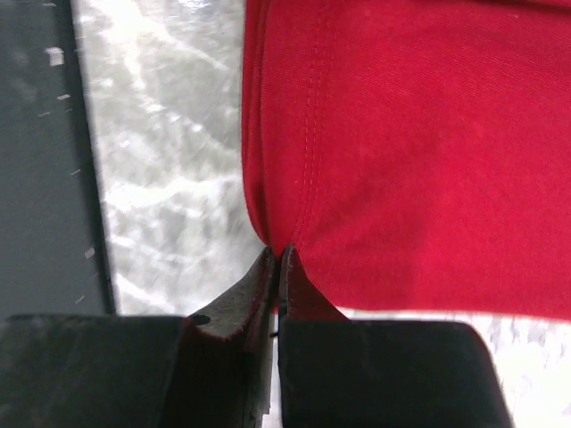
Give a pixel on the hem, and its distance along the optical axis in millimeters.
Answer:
[294, 214], 147 millimeters

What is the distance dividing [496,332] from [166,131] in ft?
0.619

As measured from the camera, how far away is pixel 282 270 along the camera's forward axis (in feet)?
0.376

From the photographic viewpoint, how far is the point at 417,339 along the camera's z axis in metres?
0.033

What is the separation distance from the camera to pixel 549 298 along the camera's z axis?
17.0 cm

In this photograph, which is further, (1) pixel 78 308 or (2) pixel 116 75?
(1) pixel 78 308

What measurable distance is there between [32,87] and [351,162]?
121mm

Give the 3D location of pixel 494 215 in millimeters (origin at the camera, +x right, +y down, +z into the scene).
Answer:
(88, 1, 152)

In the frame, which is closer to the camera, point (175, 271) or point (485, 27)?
point (485, 27)

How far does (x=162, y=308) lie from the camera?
168 millimetres

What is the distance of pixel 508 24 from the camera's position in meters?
0.123

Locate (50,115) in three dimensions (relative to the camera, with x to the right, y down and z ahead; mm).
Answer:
(-90, -36, 128)

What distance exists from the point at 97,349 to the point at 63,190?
133mm

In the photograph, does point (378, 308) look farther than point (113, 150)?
Yes

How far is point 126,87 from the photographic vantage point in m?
0.127

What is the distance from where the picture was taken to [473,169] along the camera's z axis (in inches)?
5.65

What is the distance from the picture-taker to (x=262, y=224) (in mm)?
150

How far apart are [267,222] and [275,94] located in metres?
0.052
